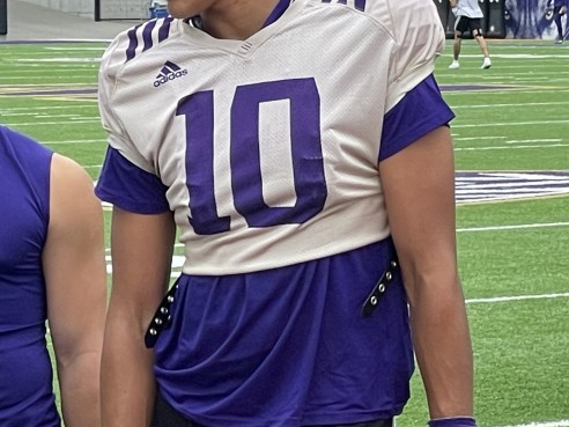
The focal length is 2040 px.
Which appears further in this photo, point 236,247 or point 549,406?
point 549,406

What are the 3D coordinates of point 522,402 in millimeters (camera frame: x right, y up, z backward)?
(949, -754, -8224)

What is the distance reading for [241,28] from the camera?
11.9 feet

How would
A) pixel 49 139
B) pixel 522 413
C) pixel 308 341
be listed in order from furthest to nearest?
pixel 49 139 → pixel 522 413 → pixel 308 341

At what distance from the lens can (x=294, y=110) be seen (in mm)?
3545

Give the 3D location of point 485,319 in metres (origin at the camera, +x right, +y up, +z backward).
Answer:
(0.98, -0.52, -10.01)

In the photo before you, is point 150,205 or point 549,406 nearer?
point 150,205

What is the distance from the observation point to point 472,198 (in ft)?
48.4

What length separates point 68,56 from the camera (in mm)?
36201

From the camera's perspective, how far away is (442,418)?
139 inches

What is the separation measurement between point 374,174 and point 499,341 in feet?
19.8

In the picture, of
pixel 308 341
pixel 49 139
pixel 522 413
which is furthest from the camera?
pixel 49 139

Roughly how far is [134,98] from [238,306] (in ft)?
1.41

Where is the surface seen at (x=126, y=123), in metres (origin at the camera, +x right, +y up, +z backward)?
(-0.28, 0.16, -3.68)

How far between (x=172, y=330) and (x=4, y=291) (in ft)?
1.85

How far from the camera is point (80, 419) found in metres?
4.32

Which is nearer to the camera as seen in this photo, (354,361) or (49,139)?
(354,361)

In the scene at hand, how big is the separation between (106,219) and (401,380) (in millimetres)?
9852

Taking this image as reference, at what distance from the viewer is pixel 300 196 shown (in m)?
3.52

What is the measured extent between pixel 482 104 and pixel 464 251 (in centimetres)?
1122

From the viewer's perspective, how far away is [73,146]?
18.4 meters

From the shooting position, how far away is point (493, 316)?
10111mm

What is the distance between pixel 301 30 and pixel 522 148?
48.6 feet
